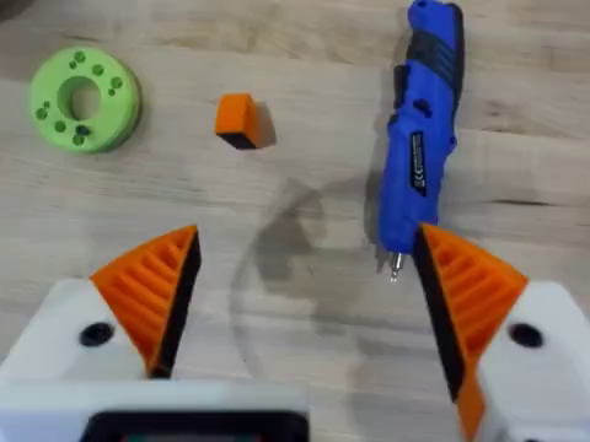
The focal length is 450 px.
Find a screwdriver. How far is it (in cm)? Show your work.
Location: (418, 129)
Endpoints: (387, 135), (455, 143)
Size in the image = √((455 - 387)² + (143 - 135)²) = 68 px
True size ≈ 5.5 cm
Depth = focal length · true size / size in the image = 450 · 5.5 / 68 = 36.4 cm
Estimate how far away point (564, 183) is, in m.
0.386
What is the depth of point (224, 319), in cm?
39.7
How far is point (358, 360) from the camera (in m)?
0.393
